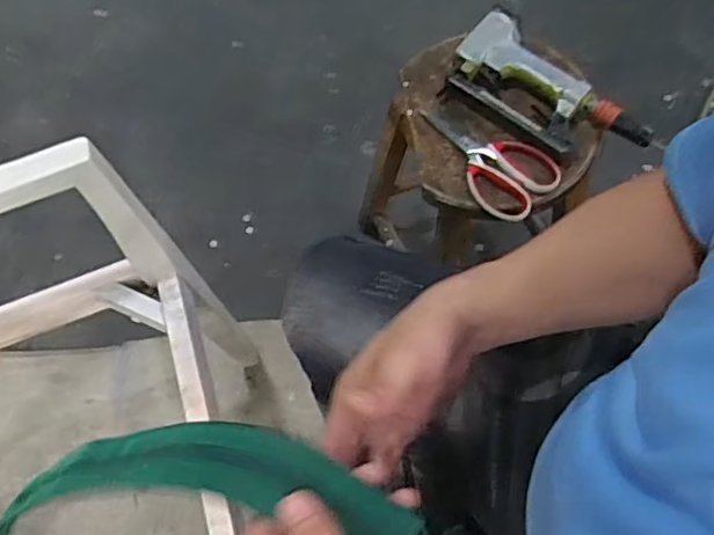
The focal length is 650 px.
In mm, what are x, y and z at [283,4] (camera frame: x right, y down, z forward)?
(-160, -573, 1417)

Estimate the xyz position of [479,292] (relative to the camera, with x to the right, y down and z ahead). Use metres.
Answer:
(0.089, 0.018, 0.474)

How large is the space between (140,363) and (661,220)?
959 mm

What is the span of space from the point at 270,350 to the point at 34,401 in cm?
42.7

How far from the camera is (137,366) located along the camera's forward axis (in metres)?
1.178

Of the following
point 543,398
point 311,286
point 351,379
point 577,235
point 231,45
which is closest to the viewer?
point 351,379

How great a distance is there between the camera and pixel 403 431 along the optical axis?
478mm

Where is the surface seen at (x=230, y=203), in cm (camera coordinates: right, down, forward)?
(-24.6, -12.5, 126.2)

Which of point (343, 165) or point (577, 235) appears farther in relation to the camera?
point (343, 165)

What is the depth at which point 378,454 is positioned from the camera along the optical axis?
0.477 meters

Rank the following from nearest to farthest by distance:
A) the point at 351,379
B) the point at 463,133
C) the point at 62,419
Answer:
the point at 351,379, the point at 463,133, the point at 62,419

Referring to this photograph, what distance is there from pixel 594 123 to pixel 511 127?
9.4 centimetres

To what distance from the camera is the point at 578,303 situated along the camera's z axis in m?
0.477

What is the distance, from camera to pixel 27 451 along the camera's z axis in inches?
43.94

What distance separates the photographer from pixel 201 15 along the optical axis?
144.1 cm

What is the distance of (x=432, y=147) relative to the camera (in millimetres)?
789

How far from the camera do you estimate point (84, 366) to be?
118.8 cm

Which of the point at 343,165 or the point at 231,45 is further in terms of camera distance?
the point at 231,45

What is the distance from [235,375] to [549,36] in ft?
3.137

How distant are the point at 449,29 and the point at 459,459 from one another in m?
1.367

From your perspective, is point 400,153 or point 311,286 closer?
point 311,286

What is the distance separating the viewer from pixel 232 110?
125.3 cm

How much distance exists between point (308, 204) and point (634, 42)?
0.782 m
